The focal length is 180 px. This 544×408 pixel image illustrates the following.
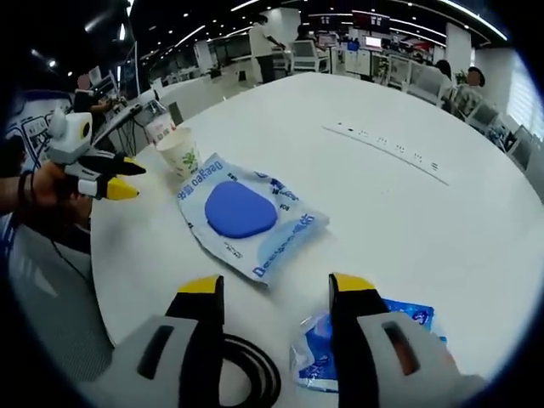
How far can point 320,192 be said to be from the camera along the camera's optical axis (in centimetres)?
24.1

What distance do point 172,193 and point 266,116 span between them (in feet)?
0.992

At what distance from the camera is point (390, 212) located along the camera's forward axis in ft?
0.664

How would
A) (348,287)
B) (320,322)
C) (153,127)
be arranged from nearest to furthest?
(348,287) → (320,322) → (153,127)

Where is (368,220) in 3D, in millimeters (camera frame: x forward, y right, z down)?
(201, 116, 23)

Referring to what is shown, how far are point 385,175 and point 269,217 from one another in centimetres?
19.4

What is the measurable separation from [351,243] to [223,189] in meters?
0.185

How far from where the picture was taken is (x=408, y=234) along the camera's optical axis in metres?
0.177

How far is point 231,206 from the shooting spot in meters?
0.231

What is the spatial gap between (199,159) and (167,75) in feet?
18.521

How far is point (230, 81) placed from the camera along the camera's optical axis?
4160 mm

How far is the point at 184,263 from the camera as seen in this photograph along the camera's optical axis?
197 mm

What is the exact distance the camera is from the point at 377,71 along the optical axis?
8.319ft

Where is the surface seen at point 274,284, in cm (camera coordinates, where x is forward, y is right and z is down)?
(17.0, 0.0, 8.4)

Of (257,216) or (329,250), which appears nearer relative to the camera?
(329,250)

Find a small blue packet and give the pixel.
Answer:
(319, 348)

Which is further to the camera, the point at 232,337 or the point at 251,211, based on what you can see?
the point at 251,211

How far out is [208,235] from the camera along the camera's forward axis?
21.0 cm
